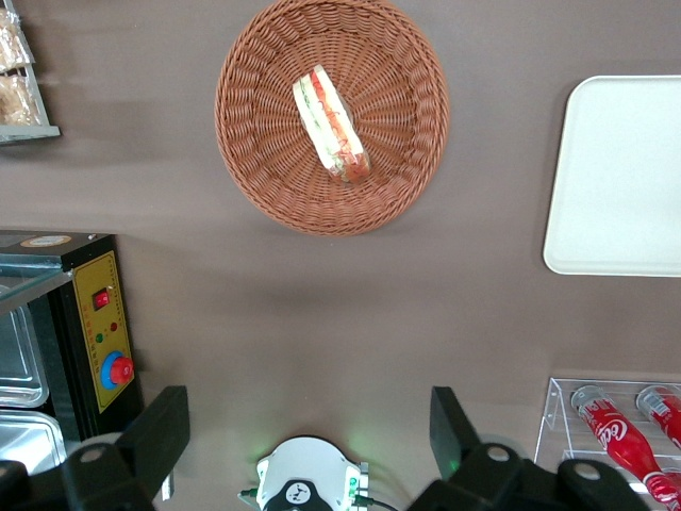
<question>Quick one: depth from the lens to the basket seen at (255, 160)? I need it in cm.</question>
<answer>I'd estimate 57.0cm.</answer>
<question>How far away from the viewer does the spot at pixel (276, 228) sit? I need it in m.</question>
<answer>0.619m or so.</answer>
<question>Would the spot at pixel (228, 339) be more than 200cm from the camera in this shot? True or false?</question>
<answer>false</answer>
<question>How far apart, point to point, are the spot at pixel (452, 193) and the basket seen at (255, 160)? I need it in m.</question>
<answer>Close to 0.279m.</answer>
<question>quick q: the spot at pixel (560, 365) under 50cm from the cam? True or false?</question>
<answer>false</answer>
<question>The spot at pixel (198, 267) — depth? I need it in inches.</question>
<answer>Estimated at 25.6in.</answer>
